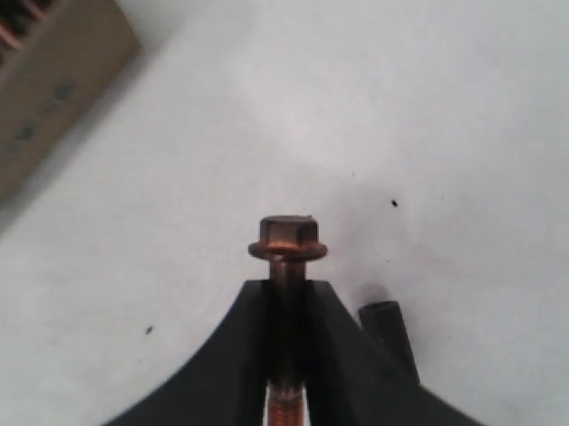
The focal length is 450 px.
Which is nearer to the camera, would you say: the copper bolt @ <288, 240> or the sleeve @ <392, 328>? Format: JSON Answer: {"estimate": "copper bolt"}
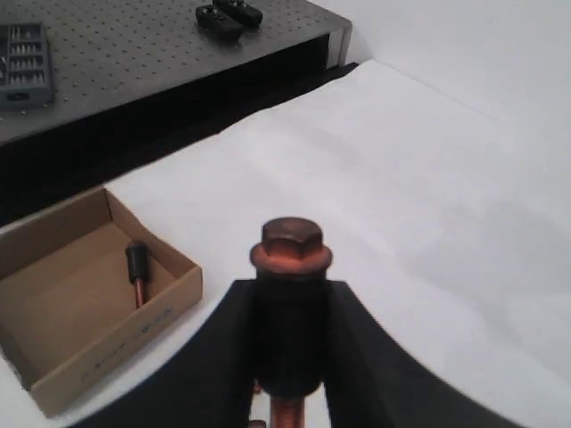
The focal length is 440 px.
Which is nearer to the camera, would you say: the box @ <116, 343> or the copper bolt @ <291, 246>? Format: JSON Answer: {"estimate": "copper bolt"}
